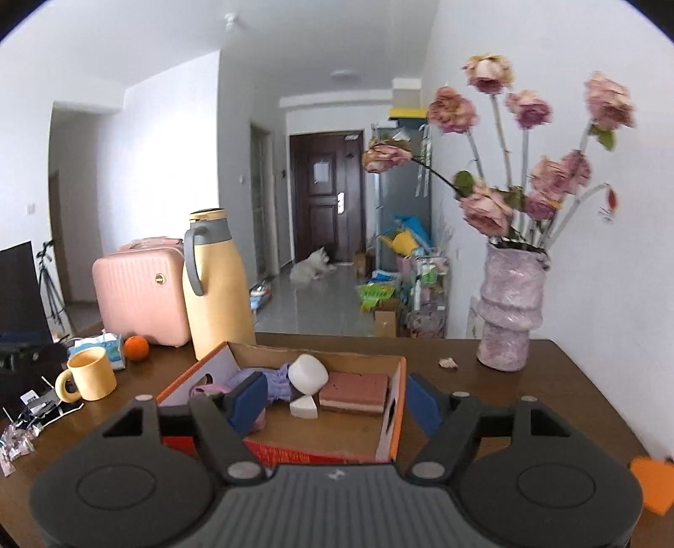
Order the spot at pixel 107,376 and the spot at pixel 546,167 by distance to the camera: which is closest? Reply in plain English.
Of the spot at pixel 546,167 and the spot at pixel 107,376, the one nearer the lens is the spot at pixel 546,167.
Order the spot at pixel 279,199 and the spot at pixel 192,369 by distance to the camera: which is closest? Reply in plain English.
Of the spot at pixel 192,369 and the spot at pixel 279,199, the one nearer the lens is the spot at pixel 192,369.
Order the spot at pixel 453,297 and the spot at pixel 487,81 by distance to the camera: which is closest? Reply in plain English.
Of the spot at pixel 487,81 and the spot at pixel 453,297, the one nearer the lens is the spot at pixel 487,81.
